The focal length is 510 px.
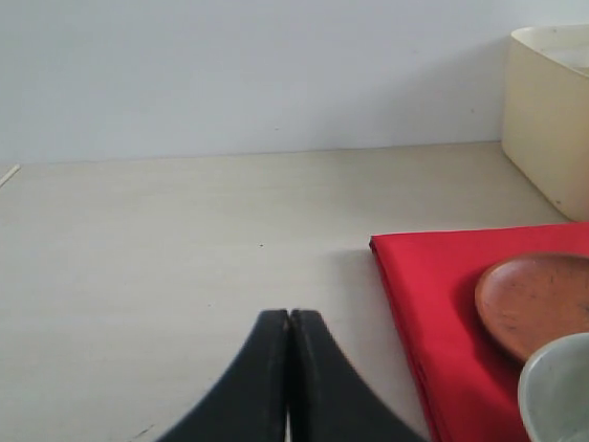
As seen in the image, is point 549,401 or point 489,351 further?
point 489,351

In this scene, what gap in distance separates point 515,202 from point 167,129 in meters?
0.42

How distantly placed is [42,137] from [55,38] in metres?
0.13

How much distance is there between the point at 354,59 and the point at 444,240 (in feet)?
0.91

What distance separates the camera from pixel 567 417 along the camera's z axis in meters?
0.28

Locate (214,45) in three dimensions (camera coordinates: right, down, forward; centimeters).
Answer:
(-9.4, -20.6, 60.1)

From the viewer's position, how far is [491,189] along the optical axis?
575mm

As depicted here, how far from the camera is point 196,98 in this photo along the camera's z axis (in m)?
0.64

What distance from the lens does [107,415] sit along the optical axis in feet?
1.09

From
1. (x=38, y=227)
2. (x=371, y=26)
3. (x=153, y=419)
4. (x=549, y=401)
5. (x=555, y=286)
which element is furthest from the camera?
(x=371, y=26)

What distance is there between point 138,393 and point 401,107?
0.47m

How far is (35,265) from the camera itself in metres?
0.48

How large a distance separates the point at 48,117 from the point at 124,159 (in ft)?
0.33

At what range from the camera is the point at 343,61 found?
2.026ft

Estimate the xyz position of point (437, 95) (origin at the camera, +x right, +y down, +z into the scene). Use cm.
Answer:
(17.9, -15.7, 64.6)

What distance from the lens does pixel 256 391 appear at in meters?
0.08

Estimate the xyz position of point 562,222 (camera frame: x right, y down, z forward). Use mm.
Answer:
(260, 1, 510)

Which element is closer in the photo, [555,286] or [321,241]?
[555,286]

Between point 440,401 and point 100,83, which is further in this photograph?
point 100,83

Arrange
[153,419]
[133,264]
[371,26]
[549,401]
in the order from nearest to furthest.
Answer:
[549,401] < [153,419] < [133,264] < [371,26]

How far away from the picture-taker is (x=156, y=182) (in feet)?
2.03

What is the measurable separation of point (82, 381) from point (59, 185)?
1.099 feet

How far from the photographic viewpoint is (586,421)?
0.940 feet
